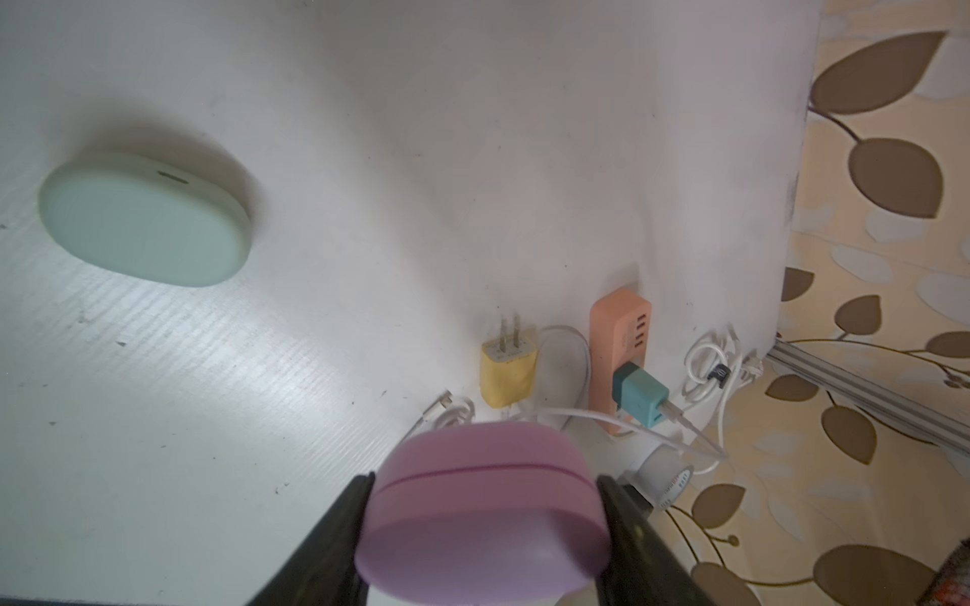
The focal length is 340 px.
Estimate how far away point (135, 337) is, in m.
0.154
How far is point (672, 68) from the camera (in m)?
0.257
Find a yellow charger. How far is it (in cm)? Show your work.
Position in the image: (508, 375)
Edges: (480, 363), (536, 363)
Size in pixels = 536 - 480 = 56 px
Real size ~ 4.4 cm
Depth = focal length * real size / size in pixels = 340 * 4.4 / 56 = 26.7 cm
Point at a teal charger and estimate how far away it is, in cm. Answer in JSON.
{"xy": [640, 395], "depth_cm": 30.9}
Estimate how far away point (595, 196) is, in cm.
26.8
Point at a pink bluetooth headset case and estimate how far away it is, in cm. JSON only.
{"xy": [488, 504], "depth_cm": 6.5}
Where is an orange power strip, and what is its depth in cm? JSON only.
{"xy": [619, 319], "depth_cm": 30.1}
